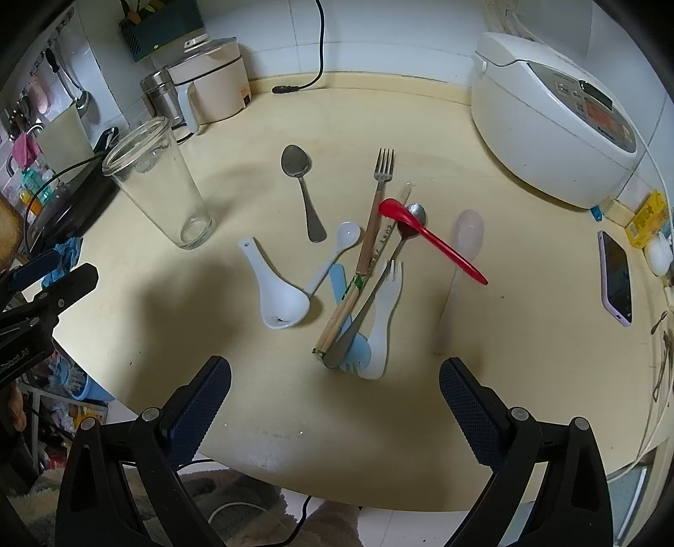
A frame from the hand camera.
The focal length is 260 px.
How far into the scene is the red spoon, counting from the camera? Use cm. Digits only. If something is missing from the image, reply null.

26

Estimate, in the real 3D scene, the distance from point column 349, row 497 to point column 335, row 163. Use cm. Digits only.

39

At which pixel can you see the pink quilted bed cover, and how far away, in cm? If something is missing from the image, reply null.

null

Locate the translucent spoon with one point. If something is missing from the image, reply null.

column 459, row 269

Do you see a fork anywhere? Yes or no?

Yes.

